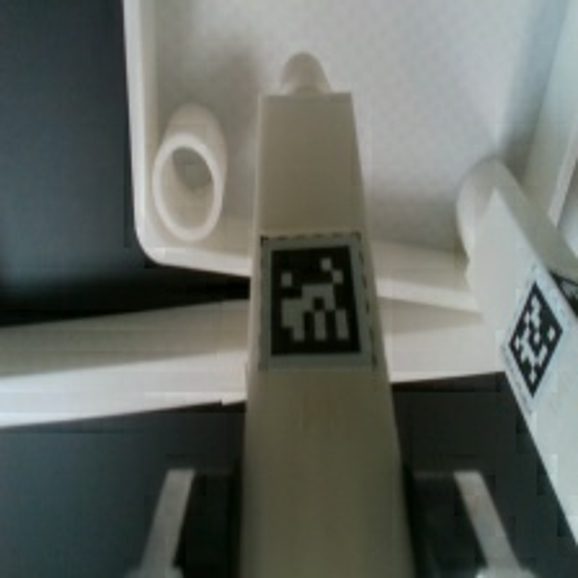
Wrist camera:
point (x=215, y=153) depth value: 19.8 centimetres
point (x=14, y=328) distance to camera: 25.1 centimetres
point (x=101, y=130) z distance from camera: 21.8 centimetres
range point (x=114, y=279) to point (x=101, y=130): 5.3 centimetres
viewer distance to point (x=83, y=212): 23.2 centimetres
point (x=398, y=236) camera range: 24.0 centimetres
